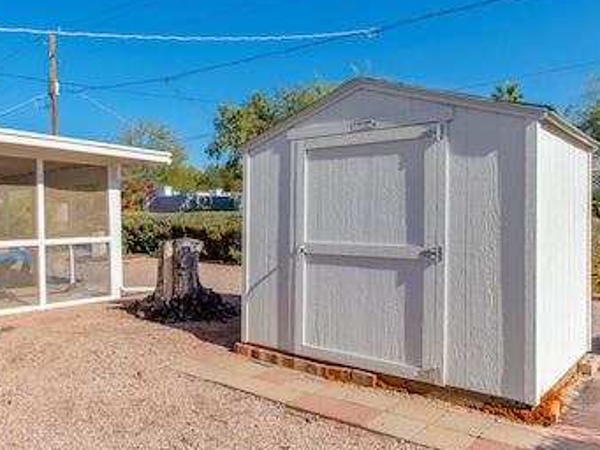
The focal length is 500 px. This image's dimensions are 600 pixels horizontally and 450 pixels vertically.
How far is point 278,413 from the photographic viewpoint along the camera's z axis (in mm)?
3332

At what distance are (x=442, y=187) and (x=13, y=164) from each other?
5.41 metres

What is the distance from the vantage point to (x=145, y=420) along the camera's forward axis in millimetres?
3139

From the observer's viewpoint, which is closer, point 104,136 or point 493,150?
point 493,150

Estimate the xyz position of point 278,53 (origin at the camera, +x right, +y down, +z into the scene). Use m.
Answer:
(-0.51, -3.82, 11.09)

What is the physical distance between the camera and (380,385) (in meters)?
3.77

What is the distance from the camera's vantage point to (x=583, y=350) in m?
4.34

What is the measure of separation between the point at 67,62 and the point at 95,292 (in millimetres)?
8973

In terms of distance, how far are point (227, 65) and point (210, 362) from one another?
9.42 m

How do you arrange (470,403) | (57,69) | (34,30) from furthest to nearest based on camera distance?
1. (57,69)
2. (34,30)
3. (470,403)

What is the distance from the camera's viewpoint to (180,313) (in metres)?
6.09

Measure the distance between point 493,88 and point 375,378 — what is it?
17604 millimetres

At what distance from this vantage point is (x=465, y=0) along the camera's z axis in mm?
8375

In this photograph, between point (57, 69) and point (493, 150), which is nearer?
point (493, 150)

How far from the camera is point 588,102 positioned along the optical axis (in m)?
18.5

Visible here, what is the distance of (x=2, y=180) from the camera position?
6.09 metres

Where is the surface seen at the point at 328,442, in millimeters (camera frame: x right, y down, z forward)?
(144, 1233, 2933)

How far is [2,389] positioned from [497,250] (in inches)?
142

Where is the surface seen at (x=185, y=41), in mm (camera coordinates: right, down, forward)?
(-2625, -4164, 11094)

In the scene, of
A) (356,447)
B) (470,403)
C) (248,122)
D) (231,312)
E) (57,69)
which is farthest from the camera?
(248,122)

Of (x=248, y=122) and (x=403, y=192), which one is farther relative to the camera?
(x=248, y=122)

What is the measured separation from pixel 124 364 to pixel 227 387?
1.08m

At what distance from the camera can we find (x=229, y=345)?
496 centimetres
